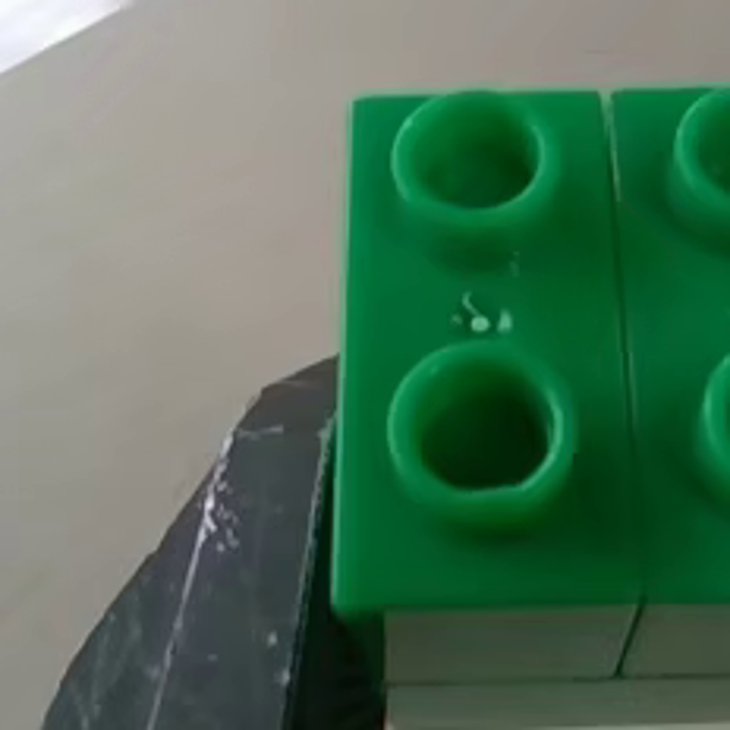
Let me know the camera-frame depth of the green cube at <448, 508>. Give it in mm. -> 65 mm
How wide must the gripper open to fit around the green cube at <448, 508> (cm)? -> 1.6 cm
